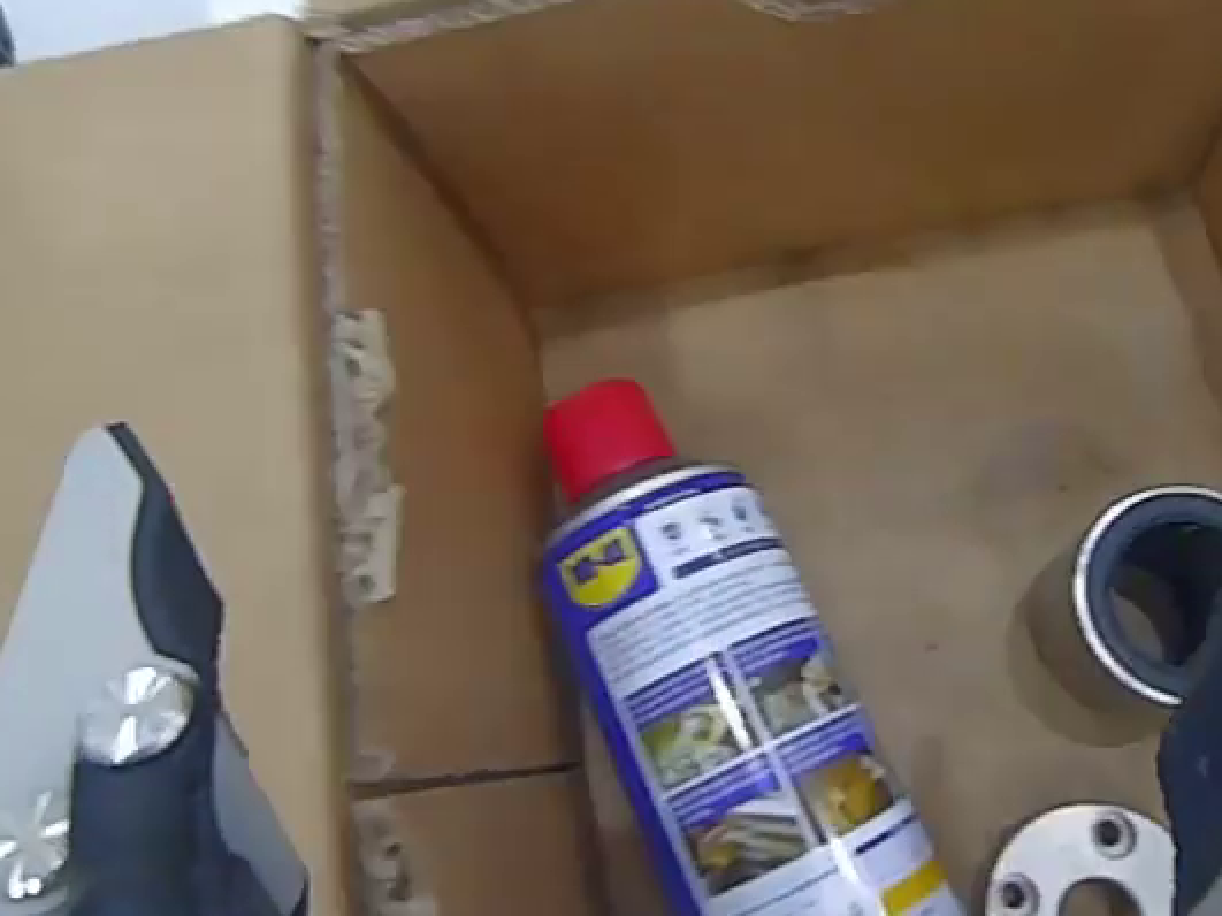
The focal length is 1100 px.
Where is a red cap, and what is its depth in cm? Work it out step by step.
Location: (608, 436)
Opposite edges: (550, 460), (653, 409)
Size in pixels = sqrt((653 - 550)^2 + (460 - 409)^2) = 115 px
Physical size ≈ 3.2 cm
Distance = focal length * physical size / size in pixels = 1100 * 3.2 / 115 = 30.6 cm
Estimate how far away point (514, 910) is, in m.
0.227
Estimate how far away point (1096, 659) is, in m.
0.259
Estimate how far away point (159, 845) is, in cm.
7.5
